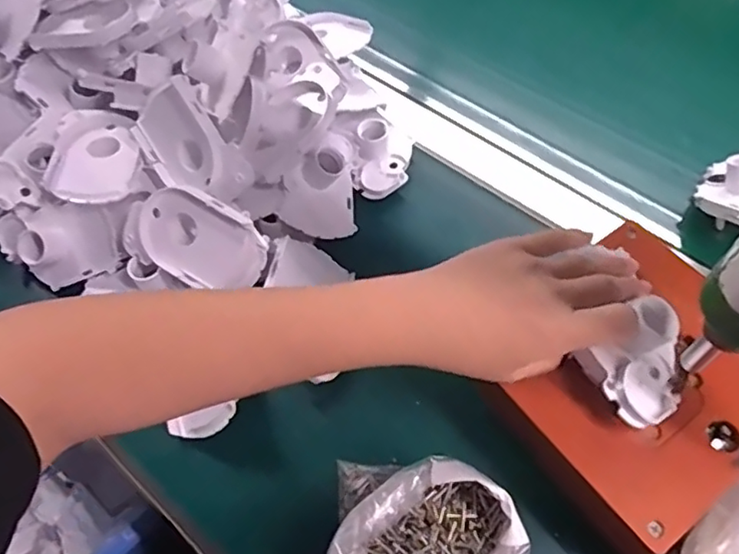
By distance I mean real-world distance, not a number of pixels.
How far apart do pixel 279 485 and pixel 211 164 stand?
228mm

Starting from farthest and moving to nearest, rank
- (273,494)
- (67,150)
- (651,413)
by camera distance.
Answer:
(67,150)
(273,494)
(651,413)

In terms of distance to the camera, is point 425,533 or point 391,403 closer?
point 425,533

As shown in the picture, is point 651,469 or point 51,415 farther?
point 651,469

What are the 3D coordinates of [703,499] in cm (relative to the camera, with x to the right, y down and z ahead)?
(17.6, 11.8, 31.5)

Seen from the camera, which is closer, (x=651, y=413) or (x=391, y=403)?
(x=651, y=413)

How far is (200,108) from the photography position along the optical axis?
0.43 metres

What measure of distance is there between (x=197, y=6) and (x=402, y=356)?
384 mm

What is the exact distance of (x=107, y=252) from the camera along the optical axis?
45.7 cm

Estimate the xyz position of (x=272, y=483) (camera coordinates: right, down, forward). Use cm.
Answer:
(-6.5, 13.9, 40.2)

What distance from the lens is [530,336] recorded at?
312 mm

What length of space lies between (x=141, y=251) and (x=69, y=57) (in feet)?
0.61

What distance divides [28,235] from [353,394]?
0.882ft

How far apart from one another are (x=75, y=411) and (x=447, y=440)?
0.767ft

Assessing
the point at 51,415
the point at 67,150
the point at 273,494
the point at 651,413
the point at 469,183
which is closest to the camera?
the point at 51,415

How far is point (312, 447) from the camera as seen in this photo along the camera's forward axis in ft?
1.34

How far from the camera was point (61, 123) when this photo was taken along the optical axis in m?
0.48

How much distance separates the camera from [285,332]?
30.6cm

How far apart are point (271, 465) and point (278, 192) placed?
0.645 ft

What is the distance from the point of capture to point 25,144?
1.558 feet

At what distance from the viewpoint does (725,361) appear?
0.35 m

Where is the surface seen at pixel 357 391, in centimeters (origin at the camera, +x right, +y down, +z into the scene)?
(-0.9, 8.0, 41.8)

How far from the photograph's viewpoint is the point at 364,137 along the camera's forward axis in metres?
0.51
